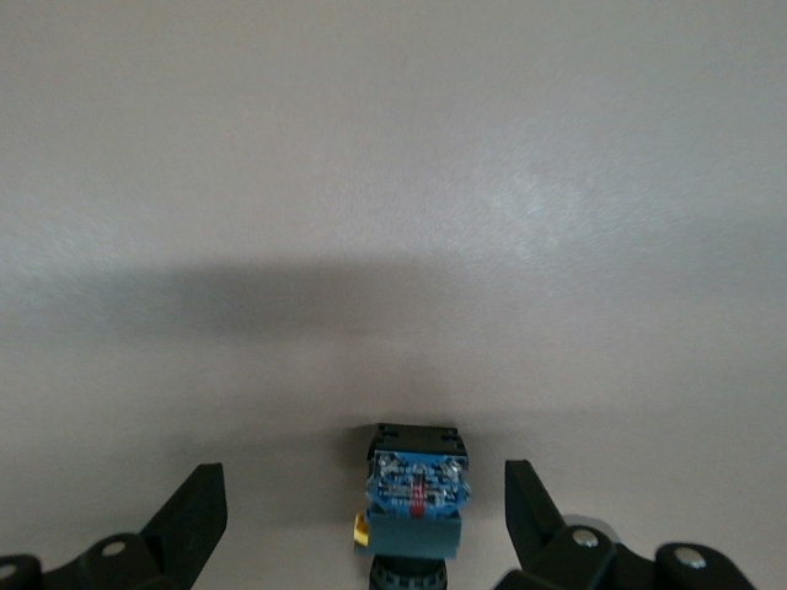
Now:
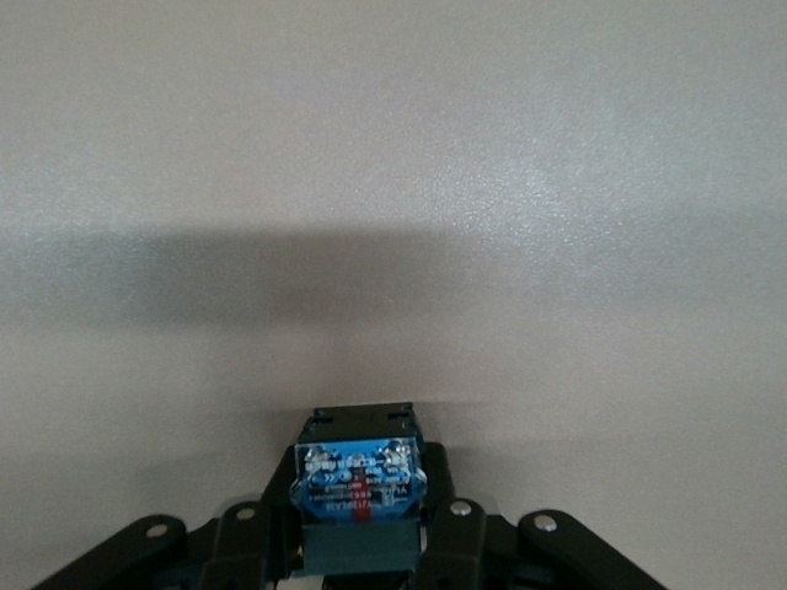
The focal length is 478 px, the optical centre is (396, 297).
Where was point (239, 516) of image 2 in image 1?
on the gripper
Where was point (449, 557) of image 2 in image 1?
on the gripper
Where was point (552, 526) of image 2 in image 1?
on the gripper
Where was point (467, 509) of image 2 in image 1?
on the gripper
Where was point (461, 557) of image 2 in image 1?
on the gripper
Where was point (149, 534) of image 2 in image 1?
on the gripper
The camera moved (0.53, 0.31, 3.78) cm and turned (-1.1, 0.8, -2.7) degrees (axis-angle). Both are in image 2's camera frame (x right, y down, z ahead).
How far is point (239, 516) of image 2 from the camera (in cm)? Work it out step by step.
Same point in image 1: it moves with the camera, so can't triangulate
Depth by eye ≈ 11.4 cm
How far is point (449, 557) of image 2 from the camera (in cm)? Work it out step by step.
Same point in image 1: it moves with the camera, so can't triangulate
Depth by eye ≈ 9.1 cm
